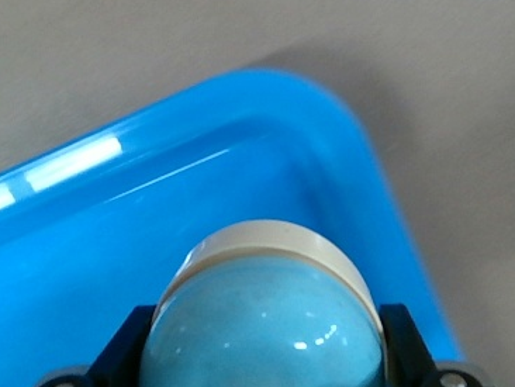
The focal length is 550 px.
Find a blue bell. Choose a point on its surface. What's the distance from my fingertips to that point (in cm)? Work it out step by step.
Where the fingertips would meet: pixel (269, 325), depth ≈ 16.4 cm
Blue bell: pixel (261, 337), depth ≈ 11.6 cm
Forward = object depth - fingertip depth = 11.6 - 16.4 = -4.8 cm
Right of the fingertips ≈ 0.1 cm
Down from the fingertips ≈ -1.5 cm
Distance = √(forward² + right² + down²) = √((-4.8)² + 0.1² + (-1.5)²) = 5.0 cm
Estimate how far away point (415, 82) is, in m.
0.190
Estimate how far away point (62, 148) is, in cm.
16.5
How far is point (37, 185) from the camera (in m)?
0.167
